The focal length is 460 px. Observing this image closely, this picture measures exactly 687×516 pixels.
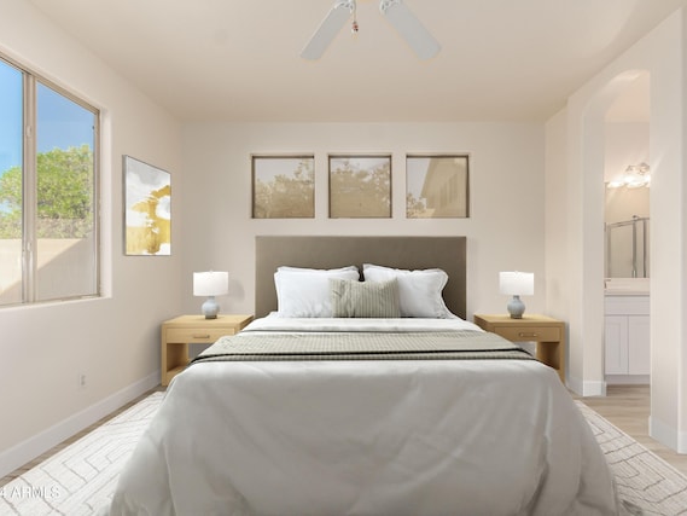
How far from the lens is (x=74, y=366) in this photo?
10.3 feet

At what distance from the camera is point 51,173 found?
10.0 feet

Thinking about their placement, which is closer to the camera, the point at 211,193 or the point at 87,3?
the point at 87,3

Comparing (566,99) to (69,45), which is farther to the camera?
(566,99)

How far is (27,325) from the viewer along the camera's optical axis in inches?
106

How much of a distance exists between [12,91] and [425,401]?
2.87 metres

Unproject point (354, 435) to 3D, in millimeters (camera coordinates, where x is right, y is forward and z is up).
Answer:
(49, 2027, -776)

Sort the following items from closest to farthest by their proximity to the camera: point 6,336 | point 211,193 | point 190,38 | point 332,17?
1. point 332,17
2. point 6,336
3. point 190,38
4. point 211,193

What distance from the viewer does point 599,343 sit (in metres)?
3.93

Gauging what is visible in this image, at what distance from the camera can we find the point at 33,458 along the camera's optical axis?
2.75 m

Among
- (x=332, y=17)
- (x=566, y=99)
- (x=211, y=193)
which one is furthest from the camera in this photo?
(x=211, y=193)

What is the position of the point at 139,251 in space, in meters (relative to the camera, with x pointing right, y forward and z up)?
(-1.73, 4.01, 0.05)

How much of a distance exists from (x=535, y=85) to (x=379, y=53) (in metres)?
1.44

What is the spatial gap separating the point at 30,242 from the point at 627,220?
5049mm

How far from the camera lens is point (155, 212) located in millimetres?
4279

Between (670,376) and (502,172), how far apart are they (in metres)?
2.57

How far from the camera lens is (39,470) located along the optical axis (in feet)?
8.43

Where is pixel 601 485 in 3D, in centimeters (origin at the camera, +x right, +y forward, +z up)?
(114, 200, -100)

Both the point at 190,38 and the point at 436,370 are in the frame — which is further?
the point at 190,38

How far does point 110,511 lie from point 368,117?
385 centimetres

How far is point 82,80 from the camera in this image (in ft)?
10.7

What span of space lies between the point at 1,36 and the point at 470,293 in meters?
4.13

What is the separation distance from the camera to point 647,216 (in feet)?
14.8
